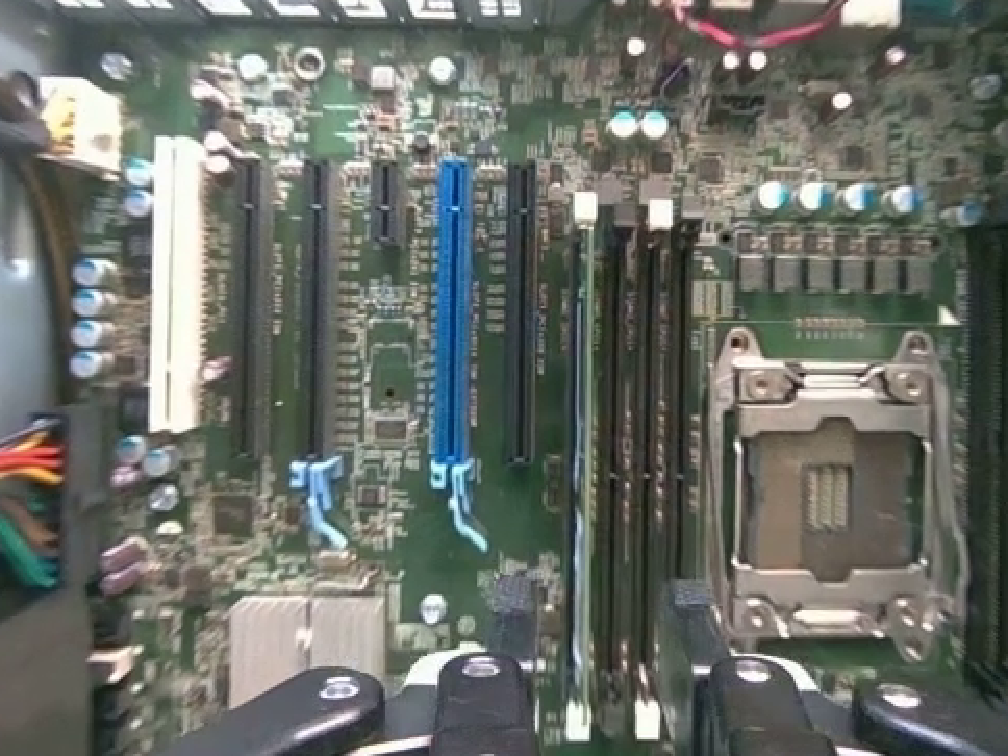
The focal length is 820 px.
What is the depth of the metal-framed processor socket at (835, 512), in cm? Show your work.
True span ~ 8.5 cm
Opposite edges: (833, 636), (839, 361)
Span in the image = sqrt((839 - 833)**2 + (636 - 361)**2) = 275 px
Depth = focal length * true span / span in the image = 820 * 8.5 / 275 = 25.3 cm
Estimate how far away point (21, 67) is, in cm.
23.4
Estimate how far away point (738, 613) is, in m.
0.249
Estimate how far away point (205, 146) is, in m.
0.246
